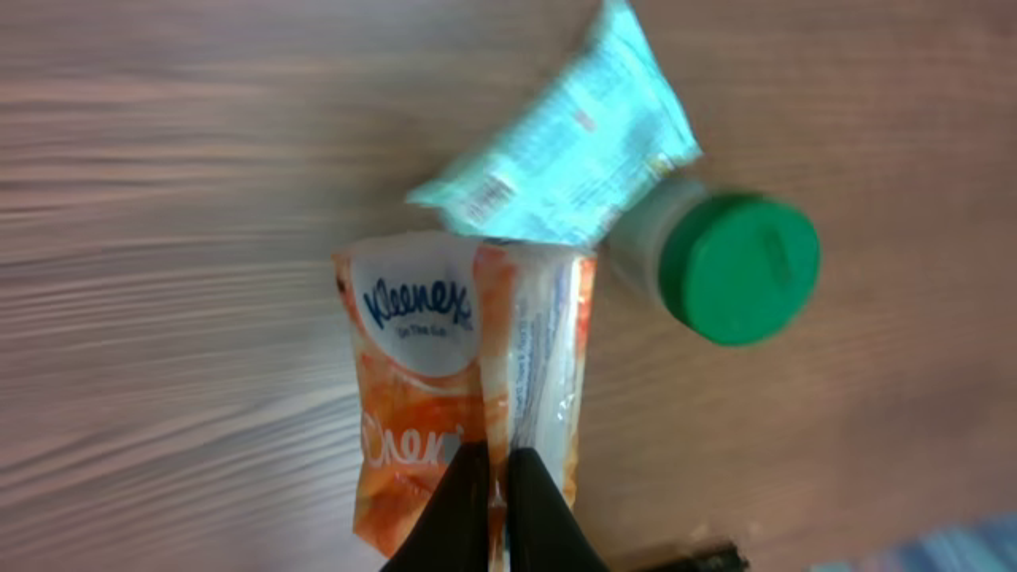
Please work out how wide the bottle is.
I'd put it at 83 mm.
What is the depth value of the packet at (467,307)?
Somewhere near 86 mm.
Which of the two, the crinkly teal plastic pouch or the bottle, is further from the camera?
The crinkly teal plastic pouch is the farther one.
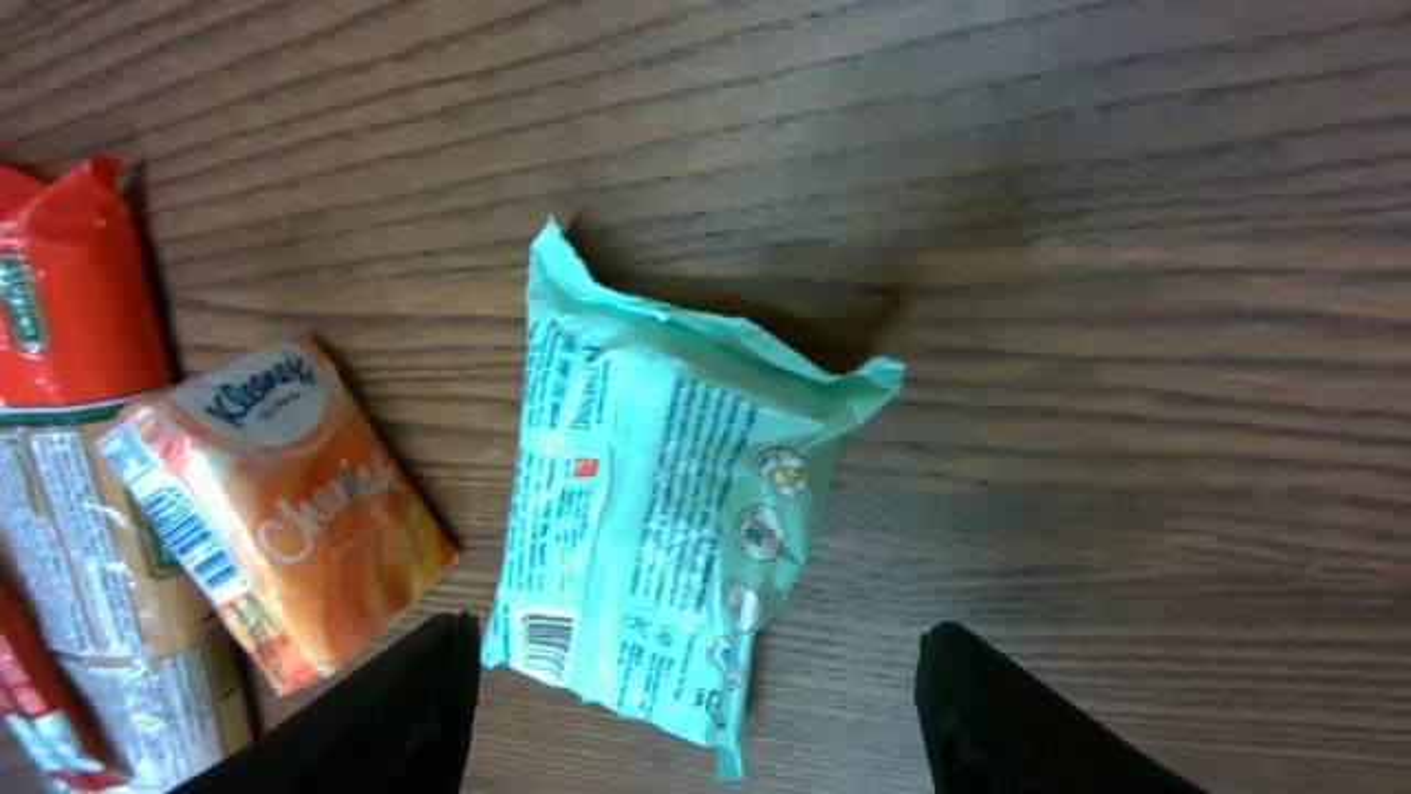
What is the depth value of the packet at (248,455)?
Somewhere near 160 mm.
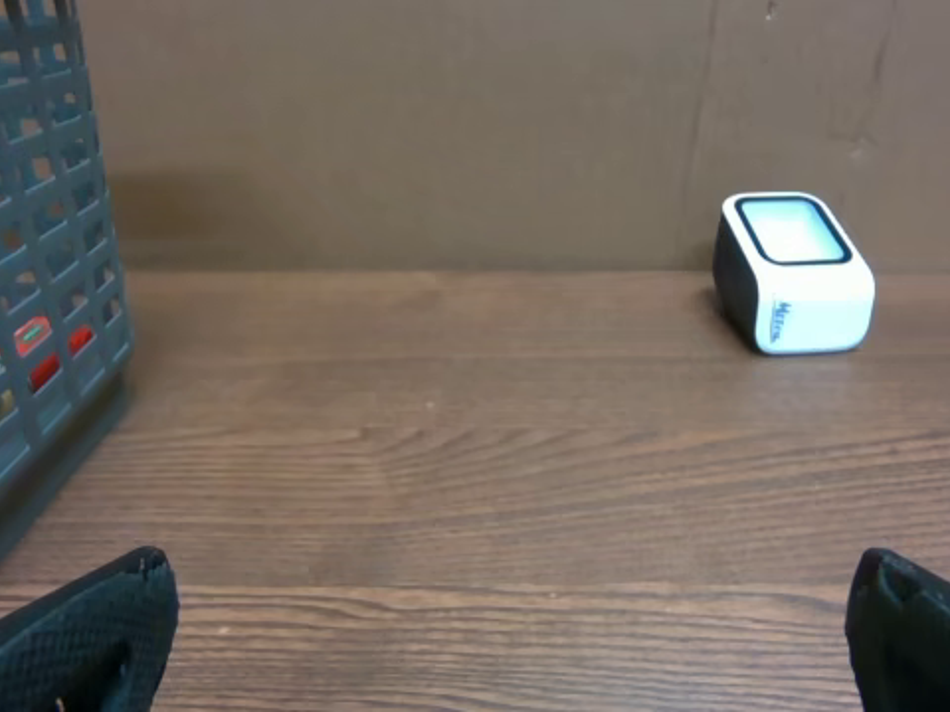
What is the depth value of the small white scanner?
Somewhere near 458 mm.
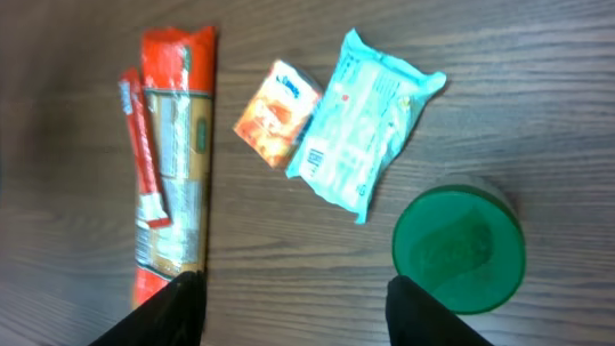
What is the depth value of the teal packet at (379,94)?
Somewhere near 264 mm.
